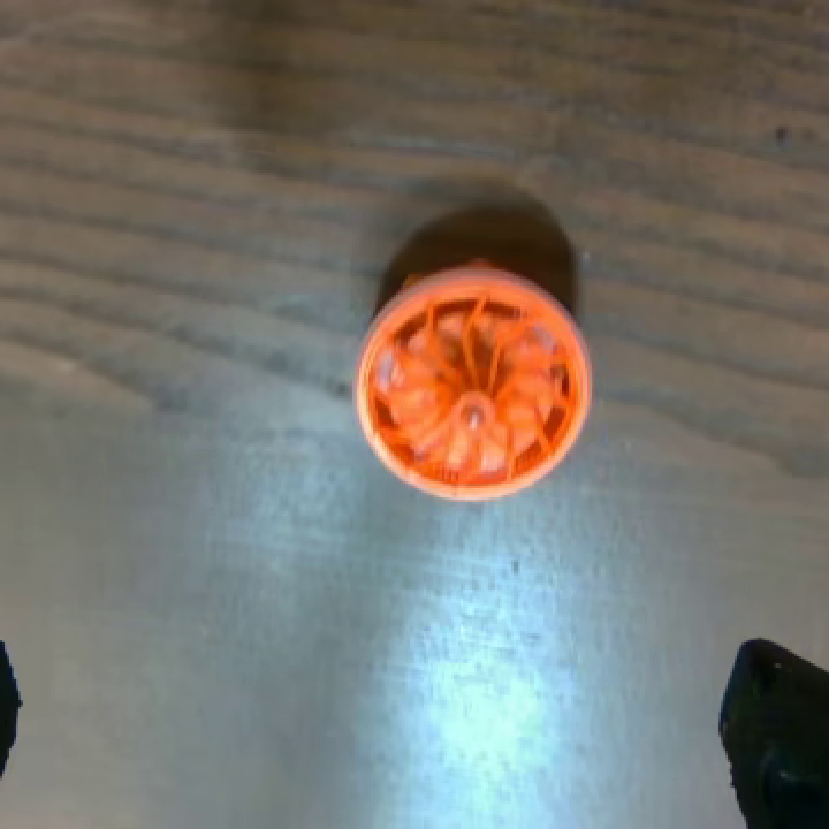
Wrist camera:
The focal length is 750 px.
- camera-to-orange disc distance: 160 mm
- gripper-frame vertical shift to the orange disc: 12 mm up
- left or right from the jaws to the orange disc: Right
